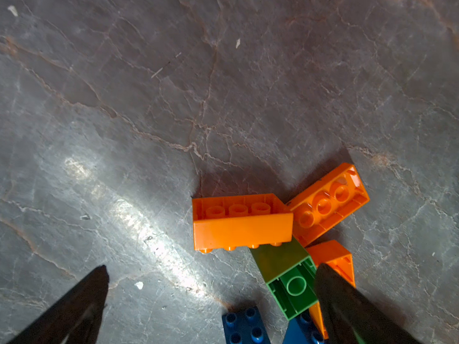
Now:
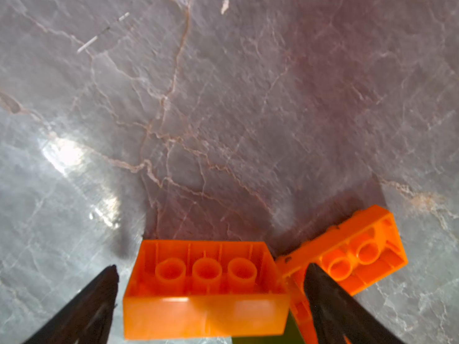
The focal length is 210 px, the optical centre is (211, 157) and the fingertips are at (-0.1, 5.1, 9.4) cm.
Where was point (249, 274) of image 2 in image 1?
[265, 208]
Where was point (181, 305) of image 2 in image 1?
[226, 223]
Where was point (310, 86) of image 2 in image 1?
[294, 87]
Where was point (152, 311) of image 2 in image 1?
[210, 227]
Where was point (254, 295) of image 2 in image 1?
[270, 215]
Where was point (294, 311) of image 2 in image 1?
[296, 238]
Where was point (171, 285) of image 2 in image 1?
[218, 216]
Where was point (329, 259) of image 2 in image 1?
[316, 201]
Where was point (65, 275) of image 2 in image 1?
[141, 226]
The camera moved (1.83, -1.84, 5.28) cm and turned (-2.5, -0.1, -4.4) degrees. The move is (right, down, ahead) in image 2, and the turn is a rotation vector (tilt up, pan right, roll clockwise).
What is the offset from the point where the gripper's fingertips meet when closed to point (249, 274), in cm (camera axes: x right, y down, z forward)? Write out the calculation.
Same point in image 1: (265, 208)
Lens distortion: small
With the camera's turn undone = (265, 208) rotated by (2.5, 0.1, 4.4) degrees = (261, 202)
Shift in y = 202 - 274 = -72 px
Pixels from centre = 202 - 157 = 45 px
Depth = (focal length * move down - pixels from centre * move ahead) / shift = (210 * (-1.84) - 45 * 5.28) / (-72) = (-386.4 - 237.6) / (-72) = -624 / (-72) = 8.7 cm
Right of the camera: about 1.6 cm
Down from the camera: about 4.5 cm
From the fingertips = (right, down, depth) - fingertips = (1.6, 4.5, 8.7) - (-0.1, 5.1, 9.4) = (1.7, -0.6, -0.7) cm
Between the fingers? yes
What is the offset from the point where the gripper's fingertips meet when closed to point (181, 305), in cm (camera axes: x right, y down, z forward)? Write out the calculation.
Same point in image 1: (226, 223)
Lens distortion: small
With the camera's turn undone = (226, 223) rotated by (2.5, 0.1, 4.4) degrees = (221, 214)
Shift in y = 214 - 305 = -91 px
Pixels from centre = 214 - 157 = 57 px
Depth = (focal length * move down - pixels from centre * move ahead) / shift = (210 * (-1.84) - 57 * 5.28) / (-91) = (-386.4 - 300.96) / (-91) = -687.36 / (-91) = 7.6 cm
Right of the camera: about -1.1 cm
Down from the camera: about 5.0 cm
From the fingertips = (right, down, depth) - fingertips = (-1.1, 5.0, 7.6) - (-0.1, 5.1, 9.4) = (-1.0, -0.1, -1.8) cm
Between the fingers? yes
